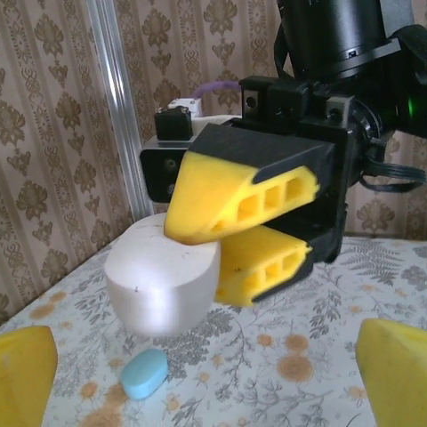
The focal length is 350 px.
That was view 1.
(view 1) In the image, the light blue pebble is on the left.
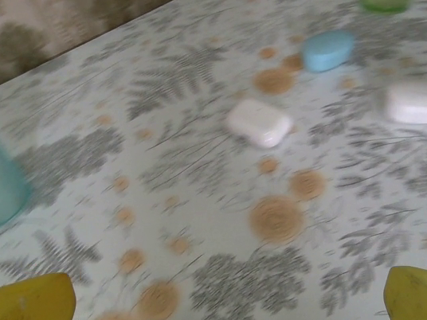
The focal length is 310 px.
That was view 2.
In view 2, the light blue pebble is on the right.
